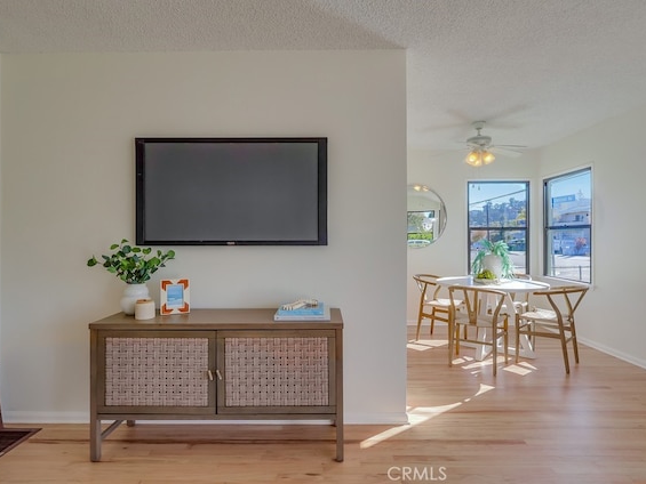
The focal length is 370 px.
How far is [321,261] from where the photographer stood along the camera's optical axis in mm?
2389

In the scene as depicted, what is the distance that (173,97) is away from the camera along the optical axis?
7.77 ft

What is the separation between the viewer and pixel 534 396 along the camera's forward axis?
108 inches

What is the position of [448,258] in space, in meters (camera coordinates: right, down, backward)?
(1.69, 0.22, -4.93)

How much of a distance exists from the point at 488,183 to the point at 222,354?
14.4 feet

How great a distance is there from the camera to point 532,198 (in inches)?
195

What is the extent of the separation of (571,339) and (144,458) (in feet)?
11.6

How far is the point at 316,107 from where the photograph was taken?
2369 mm

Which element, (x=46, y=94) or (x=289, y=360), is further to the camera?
(x=46, y=94)

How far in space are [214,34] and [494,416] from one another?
301cm

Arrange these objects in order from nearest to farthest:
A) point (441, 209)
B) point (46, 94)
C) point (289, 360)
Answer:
point (289, 360) < point (46, 94) < point (441, 209)

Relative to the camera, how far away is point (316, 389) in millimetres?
1959

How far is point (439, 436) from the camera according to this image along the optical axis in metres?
2.19

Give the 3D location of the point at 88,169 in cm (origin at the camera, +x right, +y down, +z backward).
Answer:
(-151, -47, -235)

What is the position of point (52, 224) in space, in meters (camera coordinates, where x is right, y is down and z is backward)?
(-1.75, -0.11, -2.35)

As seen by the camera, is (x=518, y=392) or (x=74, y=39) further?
(x=518, y=392)

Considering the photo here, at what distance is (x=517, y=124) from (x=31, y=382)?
4774mm

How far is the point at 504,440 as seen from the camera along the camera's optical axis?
2.15 m

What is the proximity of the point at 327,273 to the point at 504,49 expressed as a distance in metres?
1.87

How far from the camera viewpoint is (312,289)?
2.39m

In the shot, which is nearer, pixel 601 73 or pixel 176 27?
pixel 176 27

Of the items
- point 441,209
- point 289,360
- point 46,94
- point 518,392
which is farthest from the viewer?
point 441,209

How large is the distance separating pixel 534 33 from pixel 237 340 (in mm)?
2509
